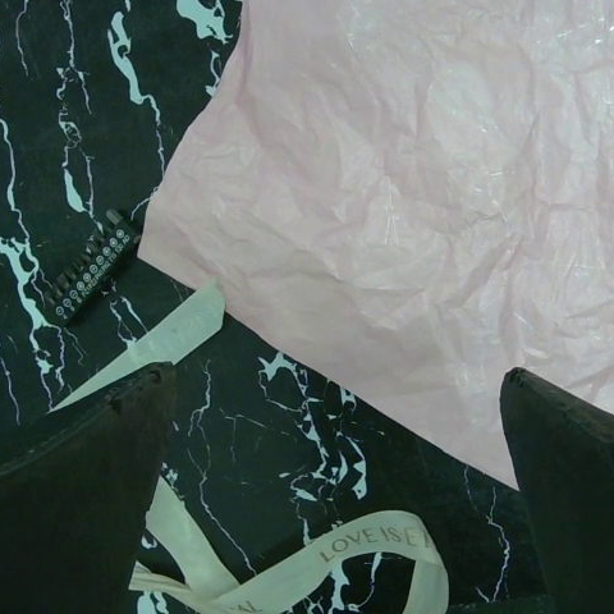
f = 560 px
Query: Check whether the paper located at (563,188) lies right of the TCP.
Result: yes
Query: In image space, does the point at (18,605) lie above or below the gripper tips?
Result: below
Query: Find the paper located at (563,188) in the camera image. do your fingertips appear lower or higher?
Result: lower
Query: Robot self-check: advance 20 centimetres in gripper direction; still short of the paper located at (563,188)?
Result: no
